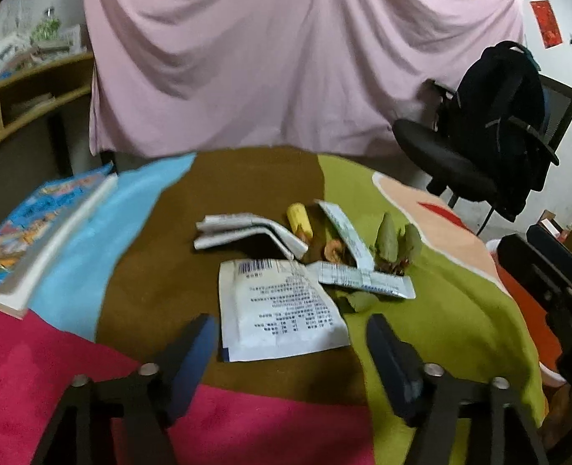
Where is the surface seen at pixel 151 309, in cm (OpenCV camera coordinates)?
(-7.4, 4.1, 12.1)

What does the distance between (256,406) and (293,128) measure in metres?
0.970

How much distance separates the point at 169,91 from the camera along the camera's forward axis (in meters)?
0.752

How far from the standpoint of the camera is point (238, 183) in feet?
0.785

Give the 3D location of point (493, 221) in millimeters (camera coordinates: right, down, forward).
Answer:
(1475, -109, 1379)

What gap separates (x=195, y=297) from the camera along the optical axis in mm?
132

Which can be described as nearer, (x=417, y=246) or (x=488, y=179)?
(x=417, y=246)

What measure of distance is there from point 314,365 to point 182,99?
3.137ft

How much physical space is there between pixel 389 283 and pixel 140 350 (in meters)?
0.158

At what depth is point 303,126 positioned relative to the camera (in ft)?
3.045

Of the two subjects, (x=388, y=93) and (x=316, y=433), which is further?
(x=388, y=93)

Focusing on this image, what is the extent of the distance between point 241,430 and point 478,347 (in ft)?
0.510

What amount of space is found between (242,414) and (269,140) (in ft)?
3.225

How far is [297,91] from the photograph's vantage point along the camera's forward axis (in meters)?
0.841

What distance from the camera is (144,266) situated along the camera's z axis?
0.144 m

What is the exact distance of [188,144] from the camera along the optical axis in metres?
0.893

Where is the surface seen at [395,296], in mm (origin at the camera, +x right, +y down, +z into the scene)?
(75, 43, 158)

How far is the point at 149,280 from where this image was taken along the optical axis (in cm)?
13.6

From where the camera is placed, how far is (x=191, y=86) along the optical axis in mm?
760

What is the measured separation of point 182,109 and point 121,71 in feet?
0.974

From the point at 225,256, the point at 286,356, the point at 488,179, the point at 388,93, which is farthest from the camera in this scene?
the point at 388,93

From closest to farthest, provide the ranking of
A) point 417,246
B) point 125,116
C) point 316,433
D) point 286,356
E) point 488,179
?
point 316,433 < point 286,356 < point 417,246 < point 488,179 < point 125,116

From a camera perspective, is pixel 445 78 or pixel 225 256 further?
pixel 445 78
